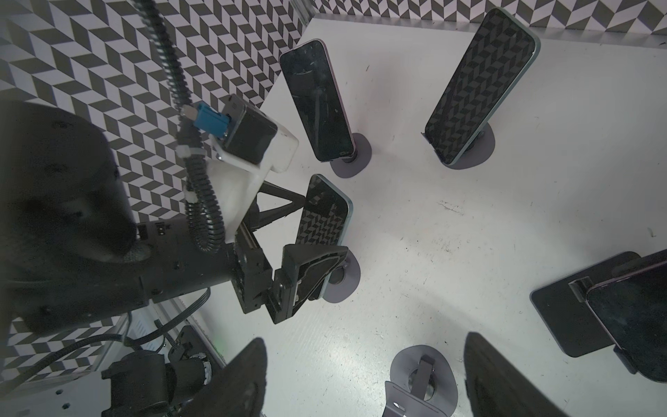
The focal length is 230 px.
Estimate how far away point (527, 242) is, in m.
0.300
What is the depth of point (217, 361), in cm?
42.5
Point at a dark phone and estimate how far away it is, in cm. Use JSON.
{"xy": [327, 207], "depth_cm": 27.7}
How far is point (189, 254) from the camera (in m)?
0.178
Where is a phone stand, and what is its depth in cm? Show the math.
Pixel: (346, 167)
Endpoints: (338, 176), (367, 140)
Size in pixels = √((367 − 338)² + (176 − 140)²) = 46 px
Physical size ≈ 8.2 cm
Depth = focal length × physical size / size in pixels = 230 × 8.2 / 46 = 41.0 cm
